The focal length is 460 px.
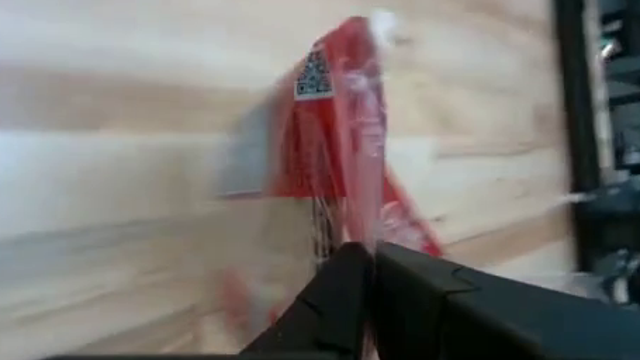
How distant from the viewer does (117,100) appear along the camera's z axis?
0.22 m

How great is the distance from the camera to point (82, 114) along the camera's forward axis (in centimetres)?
20.7

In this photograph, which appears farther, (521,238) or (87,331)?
(521,238)

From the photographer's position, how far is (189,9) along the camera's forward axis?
0.814ft

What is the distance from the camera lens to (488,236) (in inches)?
17.65

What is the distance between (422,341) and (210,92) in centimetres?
21.6

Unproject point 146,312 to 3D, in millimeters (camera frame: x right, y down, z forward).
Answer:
(-82, 63, 214)

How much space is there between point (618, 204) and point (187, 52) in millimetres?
636

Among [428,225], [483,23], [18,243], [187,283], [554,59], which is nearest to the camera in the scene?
[18,243]

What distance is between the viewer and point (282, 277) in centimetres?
27.1

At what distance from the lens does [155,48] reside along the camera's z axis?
23.3cm

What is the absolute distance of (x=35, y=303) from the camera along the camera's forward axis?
0.606ft

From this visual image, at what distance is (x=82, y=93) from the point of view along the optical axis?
8.18 inches

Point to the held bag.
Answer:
(343, 138)

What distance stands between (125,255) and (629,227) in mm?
646

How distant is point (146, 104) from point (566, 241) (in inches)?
22.60

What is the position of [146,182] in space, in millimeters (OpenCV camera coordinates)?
(-85, 1, 223)

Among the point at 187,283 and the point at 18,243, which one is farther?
the point at 187,283
